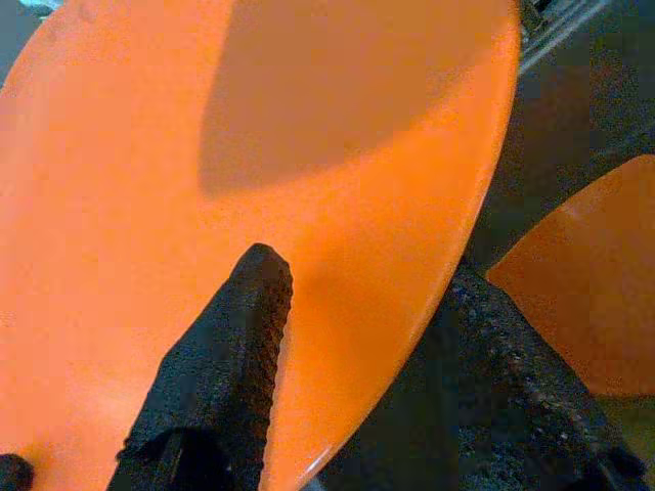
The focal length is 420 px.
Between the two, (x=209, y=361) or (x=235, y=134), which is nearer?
(x=209, y=361)

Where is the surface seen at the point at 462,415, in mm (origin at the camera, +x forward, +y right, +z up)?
(74, 24, -32)

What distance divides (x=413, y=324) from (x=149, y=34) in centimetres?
17.8

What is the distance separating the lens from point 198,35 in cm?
16.6

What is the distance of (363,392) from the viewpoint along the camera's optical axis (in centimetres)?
8.8

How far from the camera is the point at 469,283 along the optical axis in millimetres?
80

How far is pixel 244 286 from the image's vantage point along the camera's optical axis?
8.0 centimetres

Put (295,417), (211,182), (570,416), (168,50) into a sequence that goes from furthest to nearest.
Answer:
(168,50) > (211,182) > (295,417) > (570,416)

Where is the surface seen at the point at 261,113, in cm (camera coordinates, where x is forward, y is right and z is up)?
(13.6, -2.2, 4.2)

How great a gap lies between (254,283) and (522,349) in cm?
4.9

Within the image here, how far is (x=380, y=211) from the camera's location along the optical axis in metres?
0.103

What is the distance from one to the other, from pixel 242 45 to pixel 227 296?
112 mm

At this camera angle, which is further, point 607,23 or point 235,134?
point 607,23

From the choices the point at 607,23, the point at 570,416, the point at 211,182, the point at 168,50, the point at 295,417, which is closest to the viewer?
the point at 570,416

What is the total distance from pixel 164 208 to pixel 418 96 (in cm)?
9.5

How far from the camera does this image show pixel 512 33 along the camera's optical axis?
0.094 meters

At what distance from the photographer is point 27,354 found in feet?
0.500

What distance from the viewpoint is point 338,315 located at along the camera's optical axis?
0.099 meters

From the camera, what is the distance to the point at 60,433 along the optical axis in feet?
0.429

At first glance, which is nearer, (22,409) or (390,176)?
(390,176)

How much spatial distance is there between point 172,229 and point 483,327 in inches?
4.26

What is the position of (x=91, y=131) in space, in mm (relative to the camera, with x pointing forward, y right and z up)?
(185, -107, 49)
